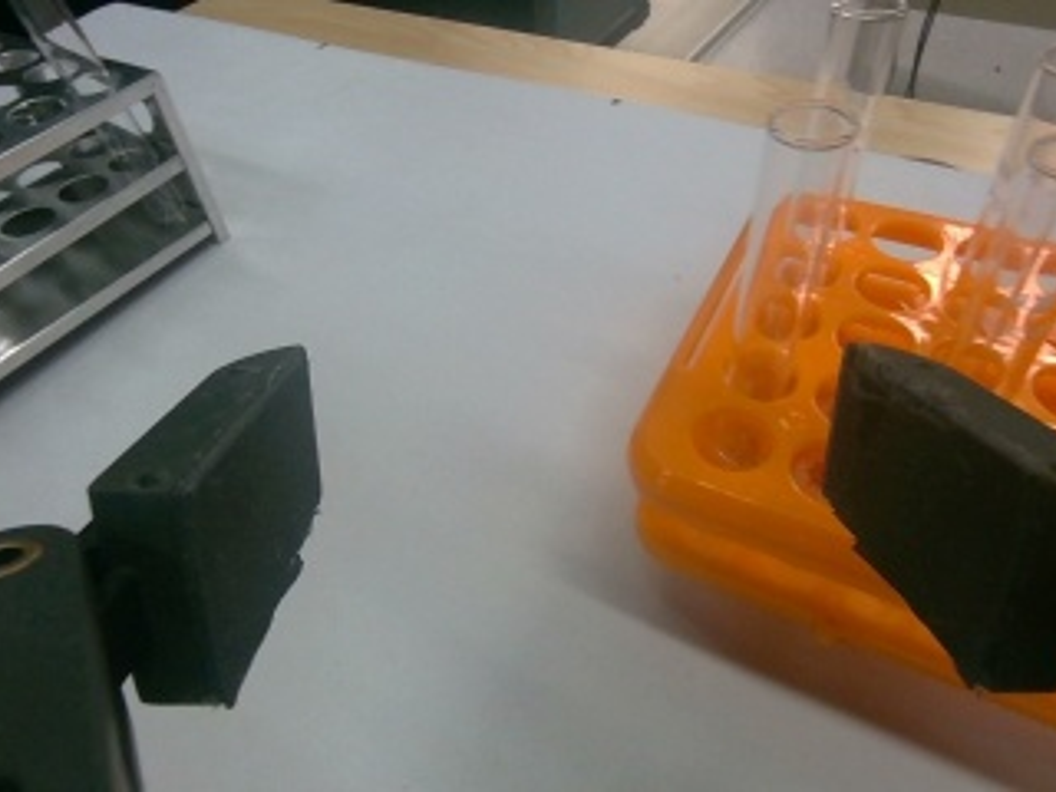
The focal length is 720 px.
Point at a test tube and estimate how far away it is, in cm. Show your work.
Position in the image: (806, 173)
Opposite edges: (748, 241), (825, 258)
Span in pixels = sqrt((825 - 748)^2 + (258 - 241)^2) = 79 px
Physical span: about 1.5 cm
Distance from the camera = focal length * physical span / span in pixels = 720 * 1.5 / 79 = 13.7 cm
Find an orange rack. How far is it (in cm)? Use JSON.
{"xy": [740, 529], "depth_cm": 15.6}
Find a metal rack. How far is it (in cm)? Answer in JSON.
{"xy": [18, 196], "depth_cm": 26.2}
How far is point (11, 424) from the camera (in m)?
0.25
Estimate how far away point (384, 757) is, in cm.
16.8
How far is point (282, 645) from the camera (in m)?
0.19
